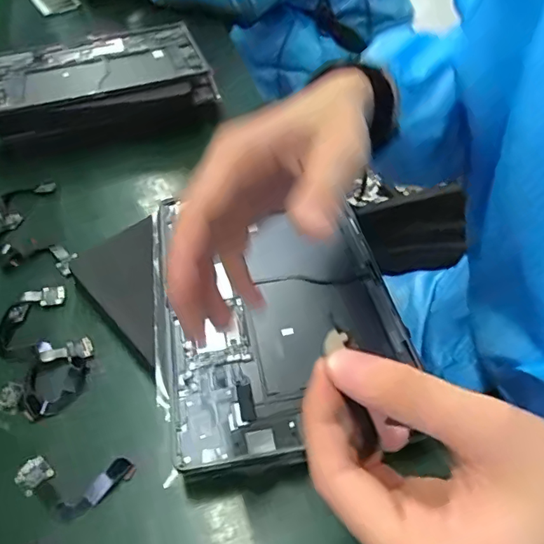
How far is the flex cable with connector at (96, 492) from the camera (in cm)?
31.4
